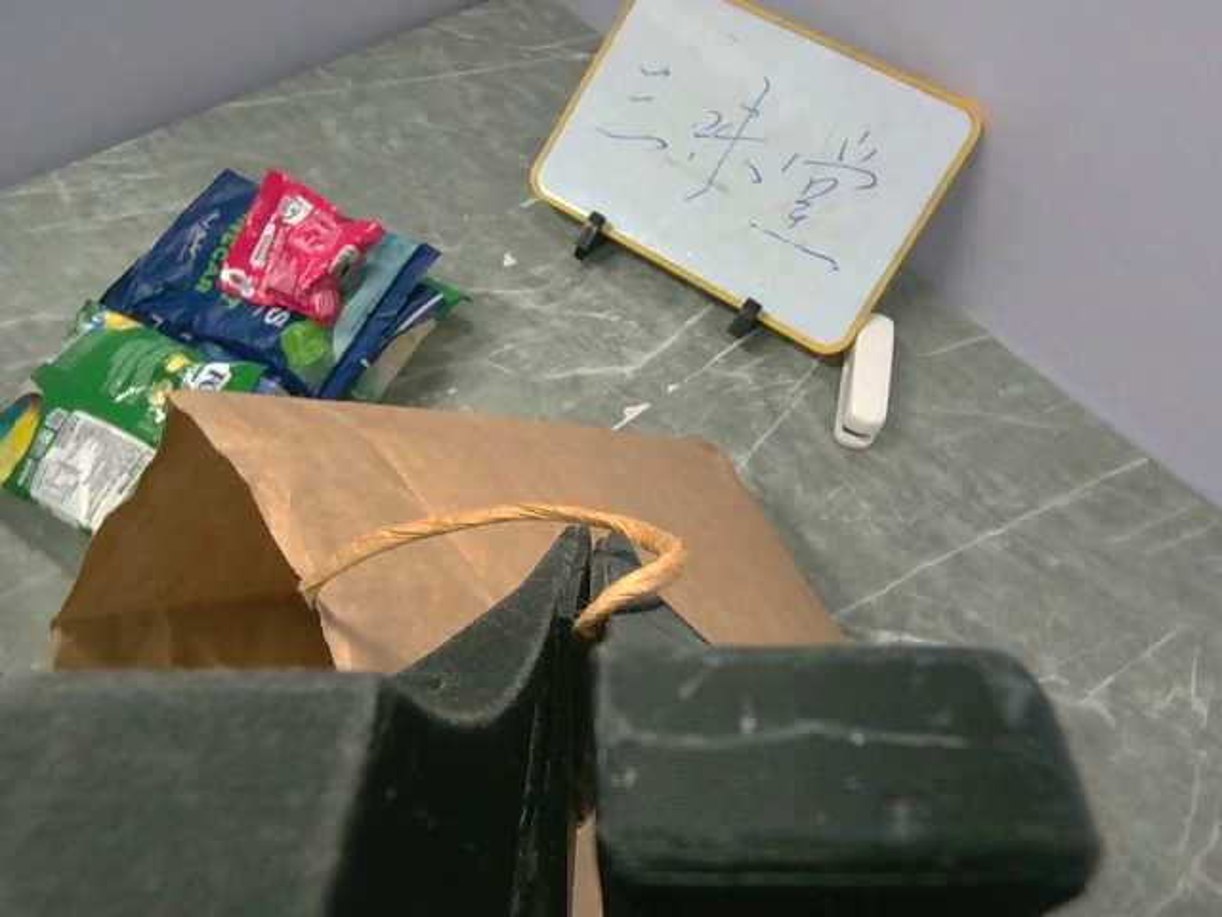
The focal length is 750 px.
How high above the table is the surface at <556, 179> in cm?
It's 3.8 cm up.

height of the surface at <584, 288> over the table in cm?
Its height is 0.0 cm.

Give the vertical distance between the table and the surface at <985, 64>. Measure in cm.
It's 16.8 cm up.

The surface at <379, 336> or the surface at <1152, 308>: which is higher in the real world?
The surface at <1152, 308> is higher.

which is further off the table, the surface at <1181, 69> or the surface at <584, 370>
It's the surface at <1181, 69>.

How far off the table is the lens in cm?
It's 47.0 cm up.

